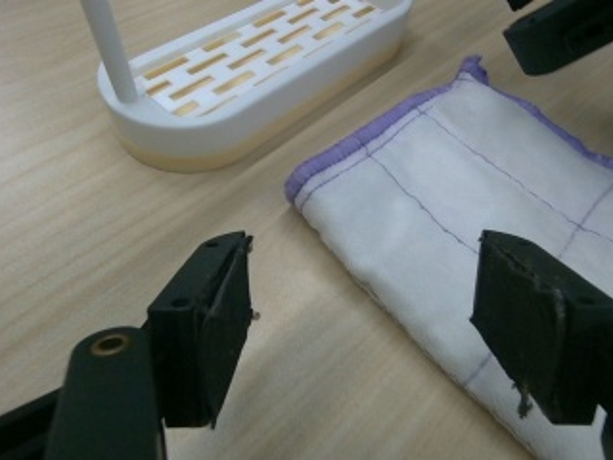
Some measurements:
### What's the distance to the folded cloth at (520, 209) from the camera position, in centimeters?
16.8 centimeters

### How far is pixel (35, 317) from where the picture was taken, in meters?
0.135 meters

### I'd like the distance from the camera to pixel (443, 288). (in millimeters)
147 millimeters

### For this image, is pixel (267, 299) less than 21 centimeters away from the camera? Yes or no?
yes

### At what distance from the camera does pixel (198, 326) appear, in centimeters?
7.0 centimeters

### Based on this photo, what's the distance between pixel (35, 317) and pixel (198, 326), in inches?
3.7 inches

